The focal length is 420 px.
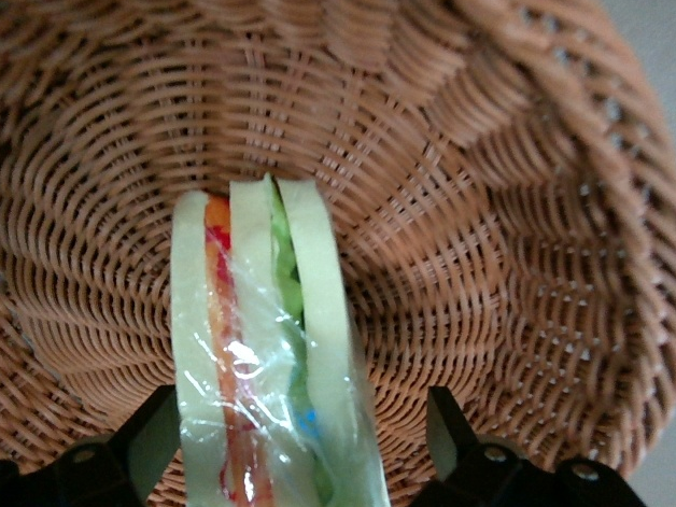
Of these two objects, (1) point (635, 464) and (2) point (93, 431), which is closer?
(1) point (635, 464)

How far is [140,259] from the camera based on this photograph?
0.541ft

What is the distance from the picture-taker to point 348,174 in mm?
145

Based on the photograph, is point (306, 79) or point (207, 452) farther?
point (306, 79)

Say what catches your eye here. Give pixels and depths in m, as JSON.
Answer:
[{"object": "plastic-wrapped sandwich", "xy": [266, 351], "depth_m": 0.113}]

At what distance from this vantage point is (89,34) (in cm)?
12.7

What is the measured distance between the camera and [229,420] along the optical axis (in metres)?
0.109

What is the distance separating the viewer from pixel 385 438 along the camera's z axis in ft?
0.661

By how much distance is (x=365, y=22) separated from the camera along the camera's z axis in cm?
10.7

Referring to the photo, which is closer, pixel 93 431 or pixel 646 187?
pixel 646 187

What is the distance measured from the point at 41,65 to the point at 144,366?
12.7cm

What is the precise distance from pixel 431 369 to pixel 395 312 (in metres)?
0.035

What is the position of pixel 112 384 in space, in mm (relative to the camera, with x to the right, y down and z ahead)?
(-109, 63, 199)

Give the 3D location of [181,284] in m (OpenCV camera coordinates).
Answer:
(-0.044, 0.009, 0.118)

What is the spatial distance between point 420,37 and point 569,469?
110 millimetres

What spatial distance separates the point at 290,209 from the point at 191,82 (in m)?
0.056

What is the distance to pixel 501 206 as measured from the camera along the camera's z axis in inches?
5.61

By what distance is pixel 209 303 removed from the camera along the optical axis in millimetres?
116
